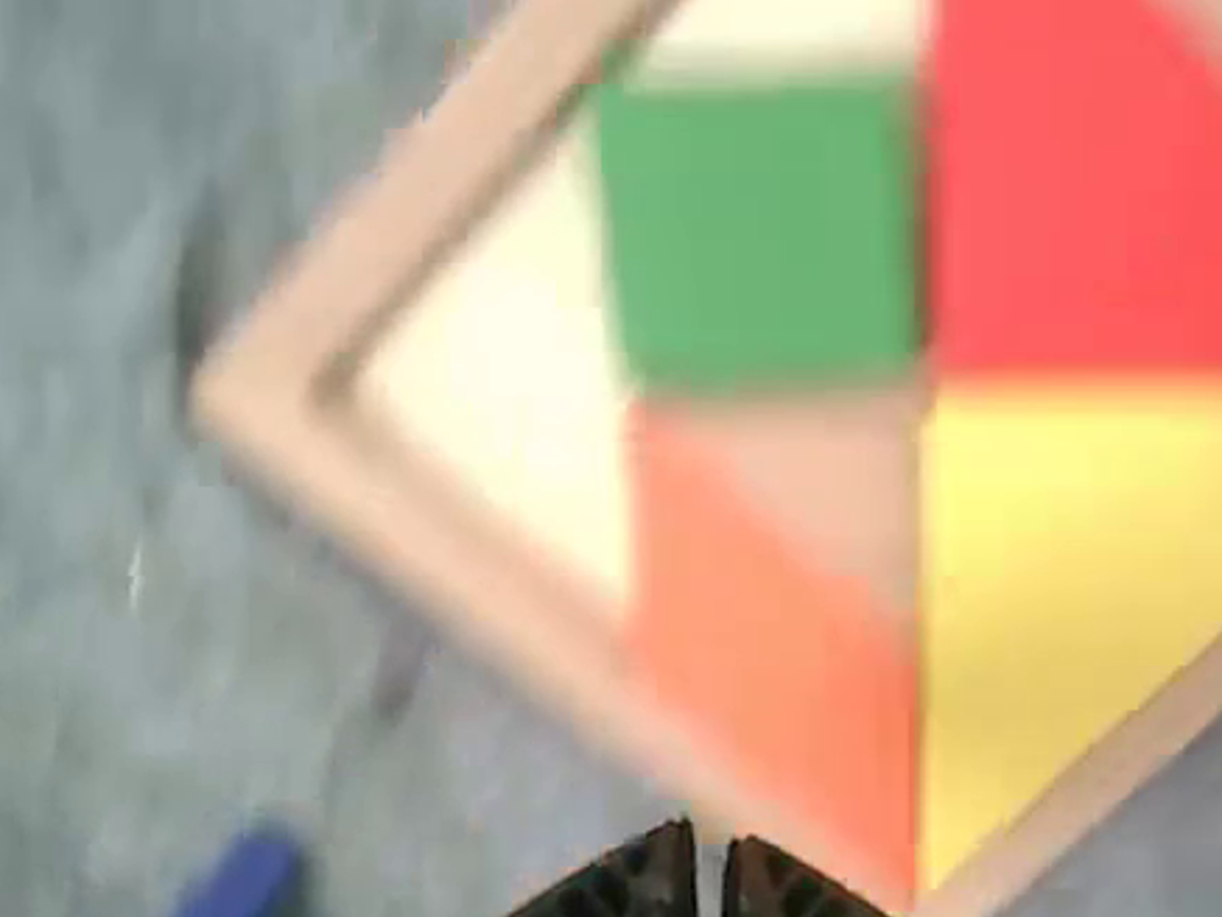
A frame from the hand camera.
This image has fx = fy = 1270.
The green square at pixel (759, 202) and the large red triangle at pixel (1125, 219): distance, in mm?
42
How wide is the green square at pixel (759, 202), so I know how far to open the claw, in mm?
35
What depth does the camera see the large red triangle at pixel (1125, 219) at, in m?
0.146
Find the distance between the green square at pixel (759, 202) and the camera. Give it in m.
0.143
